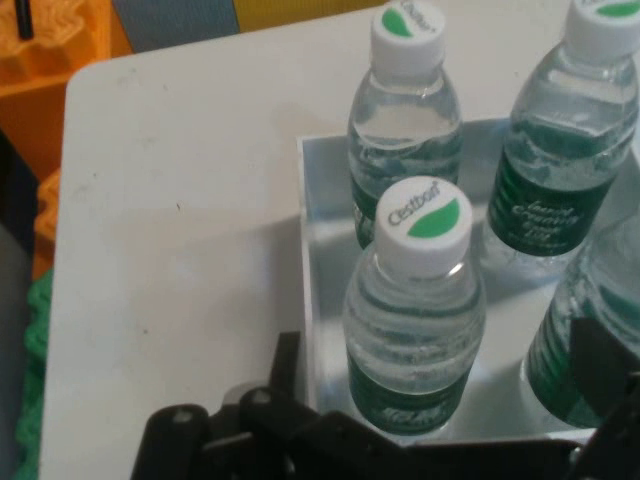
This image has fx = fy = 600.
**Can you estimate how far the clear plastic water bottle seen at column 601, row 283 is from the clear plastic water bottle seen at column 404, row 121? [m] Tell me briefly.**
Somewhere around 0.11 meters.

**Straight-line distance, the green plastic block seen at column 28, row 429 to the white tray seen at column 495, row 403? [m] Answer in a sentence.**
That's roughly 0.43 meters.

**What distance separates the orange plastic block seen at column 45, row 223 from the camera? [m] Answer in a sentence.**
The depth is 0.71 meters.

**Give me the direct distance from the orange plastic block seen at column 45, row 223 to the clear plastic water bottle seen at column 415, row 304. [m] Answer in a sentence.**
That's roughly 0.61 meters.

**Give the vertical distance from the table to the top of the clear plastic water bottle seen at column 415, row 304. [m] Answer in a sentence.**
Its top is 0.19 meters up.

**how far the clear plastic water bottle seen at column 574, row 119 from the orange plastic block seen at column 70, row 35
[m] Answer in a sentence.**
That's roughly 0.59 meters.

